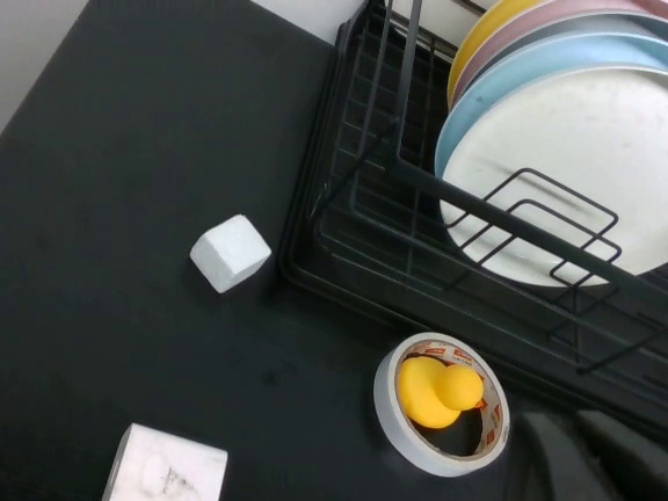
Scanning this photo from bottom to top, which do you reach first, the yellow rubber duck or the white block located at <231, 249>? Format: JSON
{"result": "the yellow rubber duck"}
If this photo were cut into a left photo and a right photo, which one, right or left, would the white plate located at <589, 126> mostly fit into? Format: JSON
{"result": "right"}
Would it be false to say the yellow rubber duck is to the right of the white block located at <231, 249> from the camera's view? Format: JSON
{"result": "no"}
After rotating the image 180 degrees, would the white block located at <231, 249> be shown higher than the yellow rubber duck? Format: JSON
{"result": "no"}
